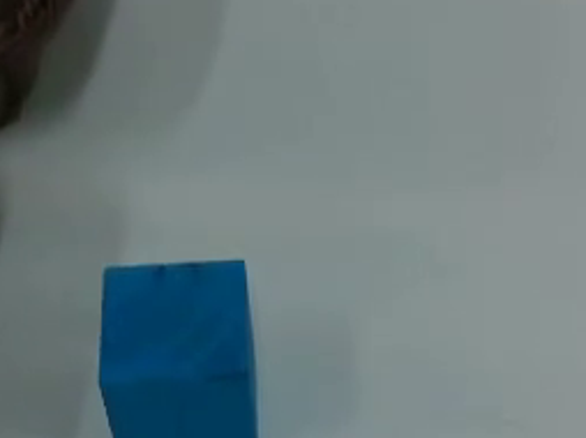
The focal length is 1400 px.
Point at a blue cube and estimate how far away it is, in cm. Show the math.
Pixel: (176, 319)
Endpoints: (99, 365), (253, 357)
Size in pixels = sqrt((253 - 99)**2 + (365 - 357)**2) = 154 px
Physical size ~ 5.0 cm
Depth = focal length * physical size / size in pixels = 1400 * 5.0 / 154 = 45.5 cm
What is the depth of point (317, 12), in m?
0.63
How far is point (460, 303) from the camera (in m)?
0.52
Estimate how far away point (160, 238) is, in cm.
55.2
